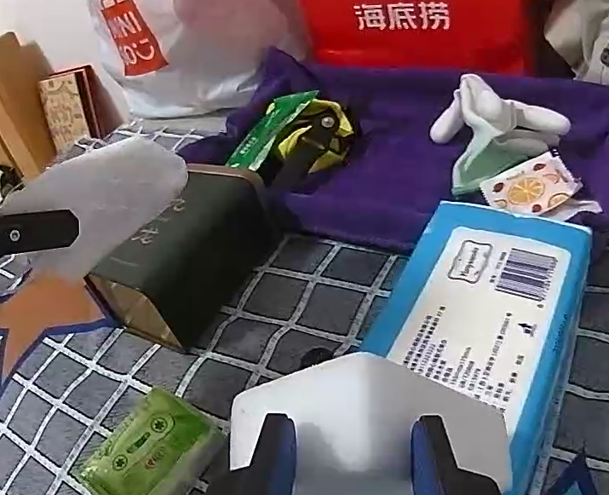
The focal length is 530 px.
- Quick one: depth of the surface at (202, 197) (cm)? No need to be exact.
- ~35 cm
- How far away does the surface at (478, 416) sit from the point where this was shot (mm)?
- ~137 mm
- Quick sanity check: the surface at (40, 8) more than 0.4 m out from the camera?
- Yes
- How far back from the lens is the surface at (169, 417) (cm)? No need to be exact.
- ~28 cm
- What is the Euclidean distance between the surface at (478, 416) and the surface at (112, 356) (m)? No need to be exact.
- ~0.29 m
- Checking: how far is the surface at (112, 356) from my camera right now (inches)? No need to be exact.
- ~14 in
